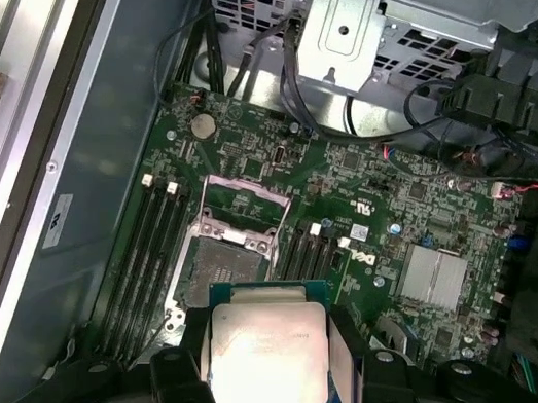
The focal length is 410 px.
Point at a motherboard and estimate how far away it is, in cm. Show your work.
Pixel: (242, 198)
Endpoints: (125, 213), (489, 324)
Size in the image = √((489 - 125)² + (324 - 213)²) = 381 px
Real size ≈ 30.3 cm
Distance = focal length · real size / size in the image = 410 · 30.3 / 381 = 32.6 cm
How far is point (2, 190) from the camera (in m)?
0.351
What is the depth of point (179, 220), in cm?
32.3
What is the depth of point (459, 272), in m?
0.314
